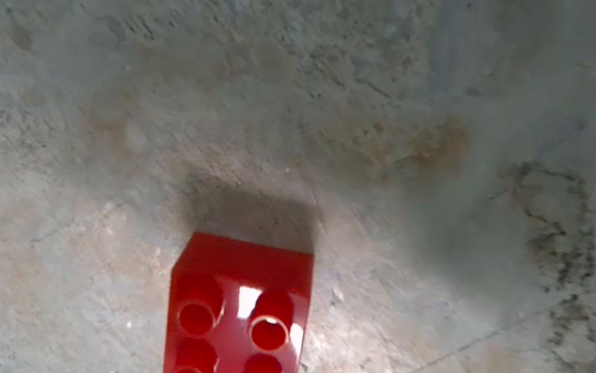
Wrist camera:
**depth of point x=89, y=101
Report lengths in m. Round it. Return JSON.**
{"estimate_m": 0.12}

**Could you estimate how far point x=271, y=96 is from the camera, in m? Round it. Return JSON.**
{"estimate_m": 0.12}

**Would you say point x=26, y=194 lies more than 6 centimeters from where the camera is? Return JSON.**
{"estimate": true}

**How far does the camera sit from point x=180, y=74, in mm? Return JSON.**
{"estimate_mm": 114}

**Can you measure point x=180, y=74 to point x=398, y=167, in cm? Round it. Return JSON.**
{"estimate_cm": 5}

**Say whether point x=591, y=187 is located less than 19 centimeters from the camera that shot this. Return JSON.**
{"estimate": true}

